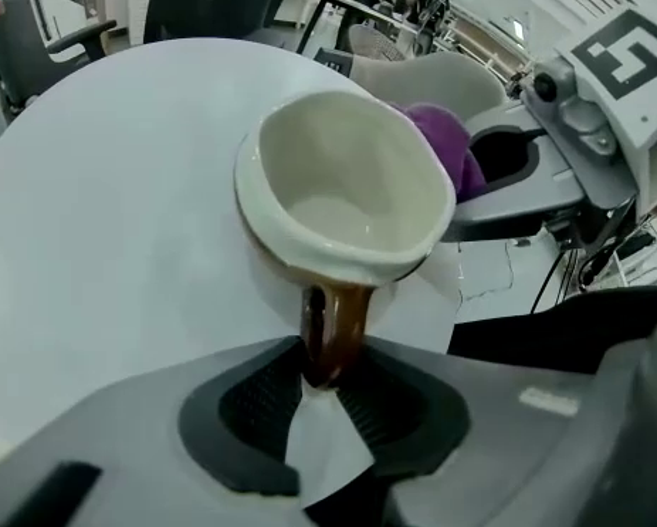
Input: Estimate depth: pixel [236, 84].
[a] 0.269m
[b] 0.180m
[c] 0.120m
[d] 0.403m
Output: b
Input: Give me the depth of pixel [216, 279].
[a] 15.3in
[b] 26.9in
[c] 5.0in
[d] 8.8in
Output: c
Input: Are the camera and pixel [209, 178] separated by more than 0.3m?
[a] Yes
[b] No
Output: b
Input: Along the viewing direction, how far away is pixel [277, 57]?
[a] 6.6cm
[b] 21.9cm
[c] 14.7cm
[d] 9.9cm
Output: b
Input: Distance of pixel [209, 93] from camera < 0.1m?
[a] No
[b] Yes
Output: a
